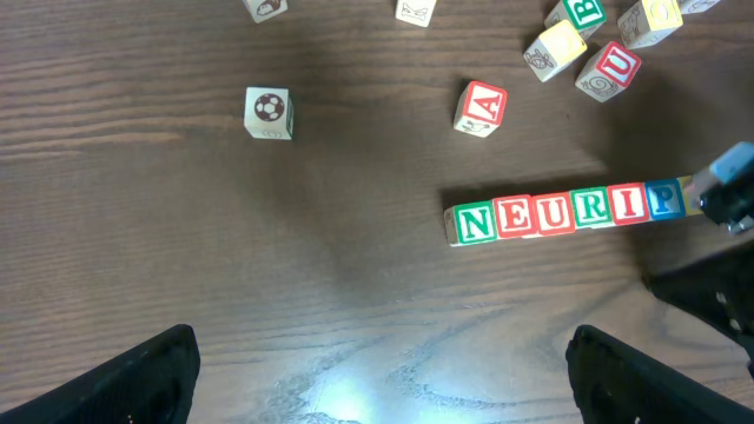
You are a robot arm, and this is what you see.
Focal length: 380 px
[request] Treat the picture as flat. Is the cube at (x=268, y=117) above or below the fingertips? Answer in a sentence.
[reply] In the picture, the cube at (x=268, y=117) is above the fingertips.
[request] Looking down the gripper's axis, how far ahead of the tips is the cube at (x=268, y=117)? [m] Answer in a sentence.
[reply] The forward offset of the cube at (x=268, y=117) from the gripper's fingertips along the approach axis is 0.20 metres.
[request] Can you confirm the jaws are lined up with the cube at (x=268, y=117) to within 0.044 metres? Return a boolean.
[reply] false
